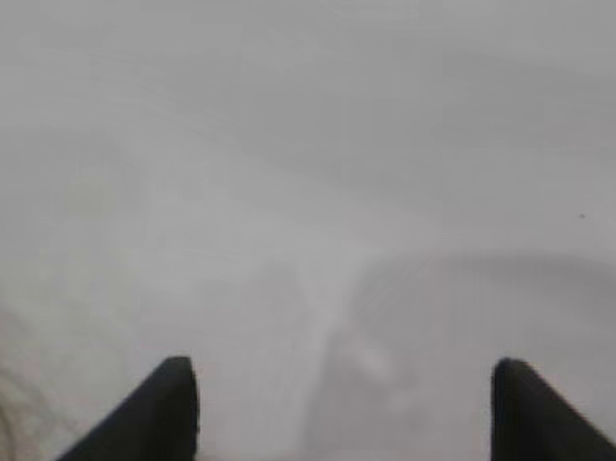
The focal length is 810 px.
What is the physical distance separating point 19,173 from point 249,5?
0.104 m

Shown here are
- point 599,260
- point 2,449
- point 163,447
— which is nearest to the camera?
point 163,447

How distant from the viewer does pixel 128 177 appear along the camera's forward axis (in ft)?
0.953

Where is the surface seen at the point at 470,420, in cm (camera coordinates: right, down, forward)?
(4.9, 5.7, 24.3)

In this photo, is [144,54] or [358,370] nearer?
[358,370]

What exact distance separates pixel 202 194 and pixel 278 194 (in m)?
0.027

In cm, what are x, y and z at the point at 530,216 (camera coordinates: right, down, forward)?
(7.0, -0.4, 25.1)

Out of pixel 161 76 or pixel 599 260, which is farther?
pixel 161 76

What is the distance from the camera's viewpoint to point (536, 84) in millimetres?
260

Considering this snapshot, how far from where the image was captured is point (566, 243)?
24.7 cm

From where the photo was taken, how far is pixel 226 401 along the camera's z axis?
26.4 centimetres

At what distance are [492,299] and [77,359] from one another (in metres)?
0.140

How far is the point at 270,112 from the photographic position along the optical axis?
28.2 centimetres

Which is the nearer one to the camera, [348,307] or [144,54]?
[348,307]

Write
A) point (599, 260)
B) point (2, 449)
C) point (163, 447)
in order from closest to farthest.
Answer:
point (163, 447)
point (599, 260)
point (2, 449)

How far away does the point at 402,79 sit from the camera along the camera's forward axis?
0.272 metres

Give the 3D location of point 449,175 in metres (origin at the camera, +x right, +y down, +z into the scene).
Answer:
(0.046, -0.018, 0.261)

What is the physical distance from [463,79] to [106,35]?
135 millimetres

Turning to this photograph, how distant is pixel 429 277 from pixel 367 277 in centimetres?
2.0

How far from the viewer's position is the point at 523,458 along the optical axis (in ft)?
0.335

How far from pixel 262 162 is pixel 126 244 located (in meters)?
0.055

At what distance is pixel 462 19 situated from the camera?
10.67 inches

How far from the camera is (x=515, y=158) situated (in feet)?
0.840
